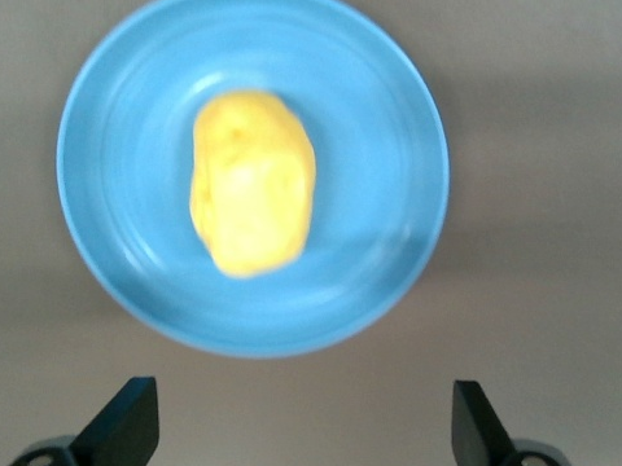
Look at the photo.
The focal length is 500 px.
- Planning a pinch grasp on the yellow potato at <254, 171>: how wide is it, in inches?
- 2.2 in
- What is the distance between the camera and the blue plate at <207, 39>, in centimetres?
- 24.7 cm
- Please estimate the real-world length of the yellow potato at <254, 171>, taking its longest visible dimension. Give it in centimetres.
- 8.9 cm
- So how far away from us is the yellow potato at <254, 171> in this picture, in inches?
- 8.9 in
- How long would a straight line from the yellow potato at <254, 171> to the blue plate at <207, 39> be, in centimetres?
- 7.5 cm
